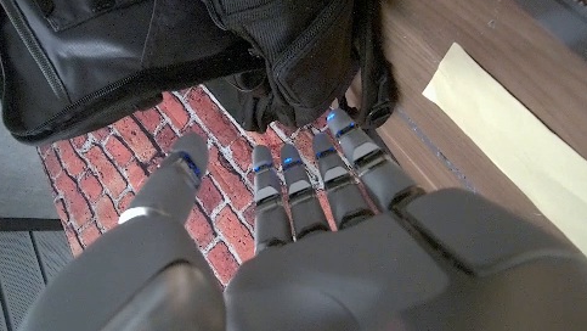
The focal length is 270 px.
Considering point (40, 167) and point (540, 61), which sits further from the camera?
point (40, 167)

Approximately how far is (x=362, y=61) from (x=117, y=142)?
2.556 ft

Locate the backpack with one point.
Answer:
(146, 26)

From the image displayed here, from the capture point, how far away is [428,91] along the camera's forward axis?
284mm

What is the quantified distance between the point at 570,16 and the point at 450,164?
0.739 ft

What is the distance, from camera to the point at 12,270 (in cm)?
123.4

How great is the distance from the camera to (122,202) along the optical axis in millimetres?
754

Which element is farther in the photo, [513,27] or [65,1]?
[65,1]

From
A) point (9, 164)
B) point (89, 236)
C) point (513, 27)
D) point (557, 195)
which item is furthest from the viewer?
point (9, 164)

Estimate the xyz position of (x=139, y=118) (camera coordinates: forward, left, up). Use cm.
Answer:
(77.1, 46.0, 12.7)

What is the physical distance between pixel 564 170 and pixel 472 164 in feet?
0.33

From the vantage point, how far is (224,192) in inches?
27.55

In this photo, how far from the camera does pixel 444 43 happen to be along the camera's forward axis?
0.22m

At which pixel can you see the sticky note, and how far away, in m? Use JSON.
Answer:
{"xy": [549, 167], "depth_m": 0.214}

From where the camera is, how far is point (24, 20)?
19.9 centimetres

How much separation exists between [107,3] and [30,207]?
1.80 m

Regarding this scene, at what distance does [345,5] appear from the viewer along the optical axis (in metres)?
0.19

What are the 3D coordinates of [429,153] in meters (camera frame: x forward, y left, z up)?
(0.378, -0.182, 0.014)

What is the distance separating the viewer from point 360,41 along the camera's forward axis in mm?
267
